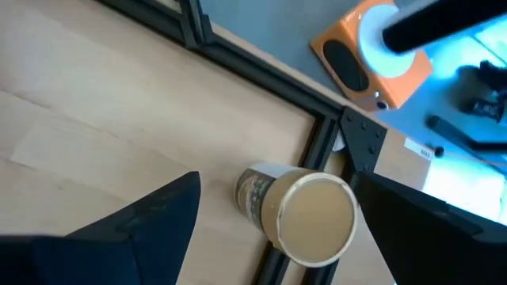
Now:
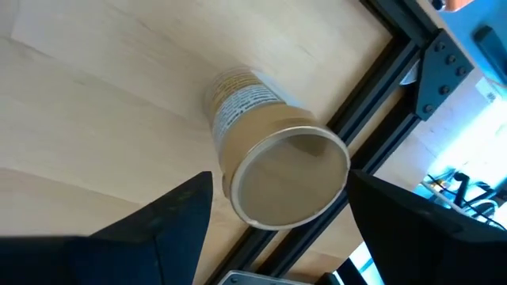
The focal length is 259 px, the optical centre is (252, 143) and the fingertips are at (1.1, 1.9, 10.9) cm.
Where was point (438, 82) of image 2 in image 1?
[365, 145]
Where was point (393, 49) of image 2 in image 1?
[317, 126]
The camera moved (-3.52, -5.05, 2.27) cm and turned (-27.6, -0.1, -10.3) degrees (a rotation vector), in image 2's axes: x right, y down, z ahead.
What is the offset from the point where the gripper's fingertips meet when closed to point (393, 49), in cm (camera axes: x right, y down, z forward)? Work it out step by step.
Match in image 1: (317, 126)
Lens distortion: small
With the camera's turn undone = (317, 126) rotated by (27.6, 0.1, 10.3) degrees = (342, 1)
Shift in x = 342 - 393 = -51 px
Pixels from centre = 342 - 252 = 90 px
Depth = (focal length * move right - pixels from centre * move ahead) / shift = (259 * (-3.52) - 90 * 2.27) / (-51) = (-911.68 - 204.3) / (-51) = -1115.98 / (-51) = 21.9 cm
Right of the camera ~ 12.0 cm
Down from the camera ~ -8.1 cm
Offset = (right, down, depth) - fingertips = (12.0, -8.1, 21.9) - (1.1, 1.9, 10.9) = (10.9, -10.0, 11.0) cm
Between the fingers? no
